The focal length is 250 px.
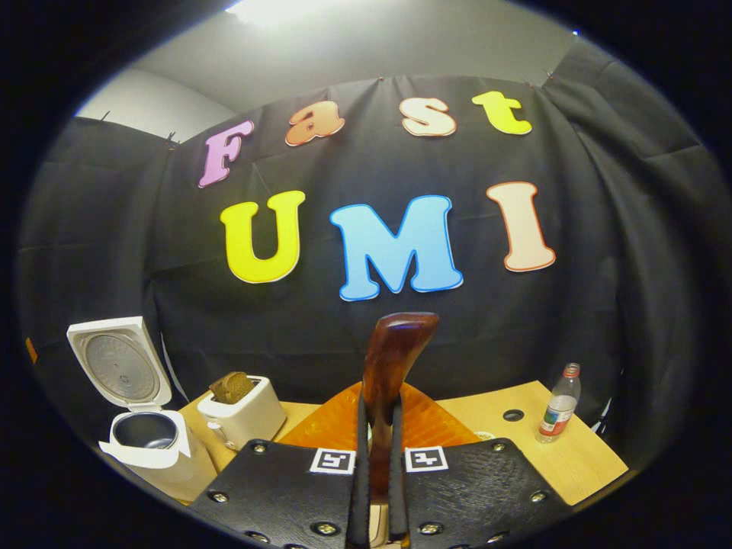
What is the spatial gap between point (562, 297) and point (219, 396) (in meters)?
0.960

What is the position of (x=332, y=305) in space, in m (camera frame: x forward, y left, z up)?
(0.694, 0.095, -0.100)

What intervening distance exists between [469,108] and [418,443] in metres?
1.033

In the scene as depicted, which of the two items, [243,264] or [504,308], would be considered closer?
[504,308]

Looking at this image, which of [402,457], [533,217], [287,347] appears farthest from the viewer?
[287,347]

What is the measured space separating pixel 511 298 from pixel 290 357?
0.694 meters

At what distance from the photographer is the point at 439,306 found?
0.642 metres

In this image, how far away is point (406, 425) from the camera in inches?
3.32

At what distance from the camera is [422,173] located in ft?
2.175

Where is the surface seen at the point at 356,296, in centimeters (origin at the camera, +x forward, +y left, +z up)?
(68.1, 2.7, -7.1)

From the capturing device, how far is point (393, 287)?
0.665 m

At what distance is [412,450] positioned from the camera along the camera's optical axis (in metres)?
0.062

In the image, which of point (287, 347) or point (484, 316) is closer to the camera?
point (484, 316)

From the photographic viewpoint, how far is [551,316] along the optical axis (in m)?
0.575

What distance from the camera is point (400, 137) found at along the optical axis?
0.679 meters

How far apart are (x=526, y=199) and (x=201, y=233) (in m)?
1.115

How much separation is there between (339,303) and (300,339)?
0.601ft

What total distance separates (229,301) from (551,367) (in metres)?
1.103

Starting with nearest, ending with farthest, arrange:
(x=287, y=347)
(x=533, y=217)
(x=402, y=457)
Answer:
(x=402, y=457), (x=533, y=217), (x=287, y=347)

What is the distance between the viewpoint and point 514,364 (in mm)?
593

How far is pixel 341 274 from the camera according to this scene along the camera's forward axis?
69.2 cm

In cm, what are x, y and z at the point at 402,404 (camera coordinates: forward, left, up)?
(10.0, -1.6, -7.0)
